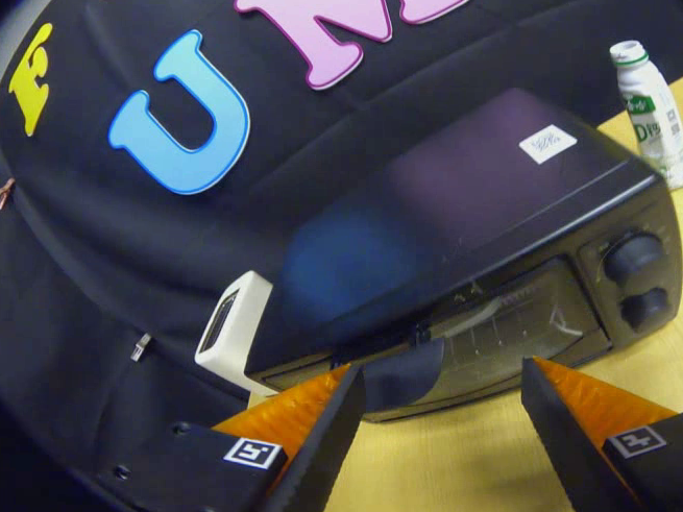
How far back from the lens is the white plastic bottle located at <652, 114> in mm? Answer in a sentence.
I'd estimate 190 mm.
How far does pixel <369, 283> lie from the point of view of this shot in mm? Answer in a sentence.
It's roughly 215 mm from the lens.
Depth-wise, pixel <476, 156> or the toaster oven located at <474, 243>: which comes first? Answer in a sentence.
The toaster oven located at <474, 243> is in front.
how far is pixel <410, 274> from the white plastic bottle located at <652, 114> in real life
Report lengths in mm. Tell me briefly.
Best guess: 290 mm.
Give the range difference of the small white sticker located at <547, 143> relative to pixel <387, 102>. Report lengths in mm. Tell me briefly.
Roughly -407 mm.
